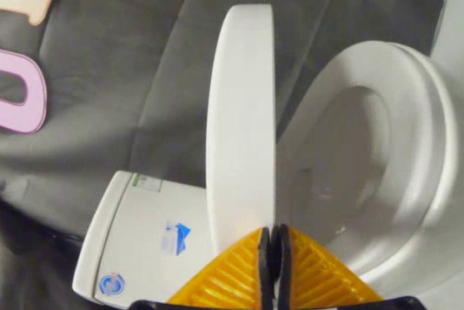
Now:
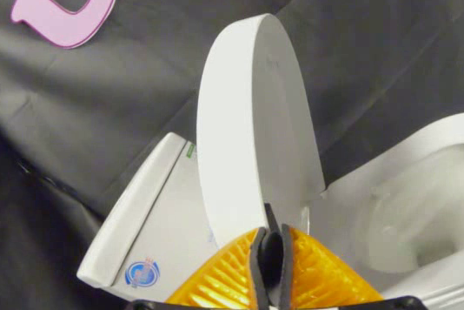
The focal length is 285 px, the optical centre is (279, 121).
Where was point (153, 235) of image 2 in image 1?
[113, 252]
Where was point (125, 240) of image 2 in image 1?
[93, 260]
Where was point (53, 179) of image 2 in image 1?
[75, 236]
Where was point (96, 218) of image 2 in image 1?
hidden
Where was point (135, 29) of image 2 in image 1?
[72, 96]
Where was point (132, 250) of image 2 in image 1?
[100, 266]
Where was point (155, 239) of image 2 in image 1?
[115, 255]
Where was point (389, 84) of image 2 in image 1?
[311, 47]
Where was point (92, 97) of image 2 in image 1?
[70, 160]
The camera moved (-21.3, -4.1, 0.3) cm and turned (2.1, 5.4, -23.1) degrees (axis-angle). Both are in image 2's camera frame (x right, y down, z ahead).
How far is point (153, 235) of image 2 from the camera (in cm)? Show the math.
In image 1: (113, 252)
Lens distortion: too large to triangulate
Depth ≈ 31.5 cm
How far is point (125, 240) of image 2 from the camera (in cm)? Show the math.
In image 1: (93, 260)
Lens distortion: too large to triangulate
Depth ≈ 28.2 cm
